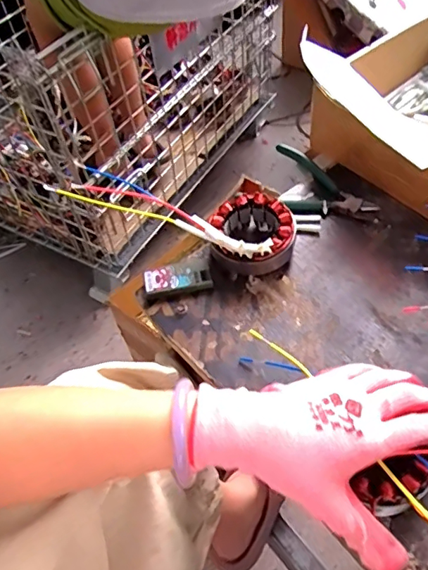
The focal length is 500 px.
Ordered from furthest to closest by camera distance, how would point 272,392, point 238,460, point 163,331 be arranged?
point 163,331 → point 272,392 → point 238,460

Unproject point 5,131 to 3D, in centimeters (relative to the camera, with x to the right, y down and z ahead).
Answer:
(-56.2, -41.2, 132.8)

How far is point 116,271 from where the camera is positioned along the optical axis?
43.80 inches

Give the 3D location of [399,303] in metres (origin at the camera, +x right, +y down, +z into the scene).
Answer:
(0.178, 0.018, 0.474)

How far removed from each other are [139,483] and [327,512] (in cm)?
16.2

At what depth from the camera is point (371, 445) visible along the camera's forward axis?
1.063ft

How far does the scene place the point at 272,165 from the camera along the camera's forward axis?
1405 millimetres

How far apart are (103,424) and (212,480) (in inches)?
10.85

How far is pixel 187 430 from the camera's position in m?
0.321

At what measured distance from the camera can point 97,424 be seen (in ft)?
1.094

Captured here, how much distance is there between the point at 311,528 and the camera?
871 millimetres

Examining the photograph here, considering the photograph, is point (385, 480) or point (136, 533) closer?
point (385, 480)

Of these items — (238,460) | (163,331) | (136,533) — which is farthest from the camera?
(163,331)

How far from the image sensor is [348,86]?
0.505 m

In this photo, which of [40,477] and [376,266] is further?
[376,266]

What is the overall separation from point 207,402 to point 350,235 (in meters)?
0.282

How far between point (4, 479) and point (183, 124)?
0.976m

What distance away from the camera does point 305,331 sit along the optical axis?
18.18 inches

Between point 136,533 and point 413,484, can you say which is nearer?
point 413,484

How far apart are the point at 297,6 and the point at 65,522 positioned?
1248 millimetres

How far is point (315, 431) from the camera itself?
0.321 meters

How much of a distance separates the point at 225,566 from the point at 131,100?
31.06 inches

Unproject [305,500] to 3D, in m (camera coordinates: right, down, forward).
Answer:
(0.058, 0.138, 0.319)
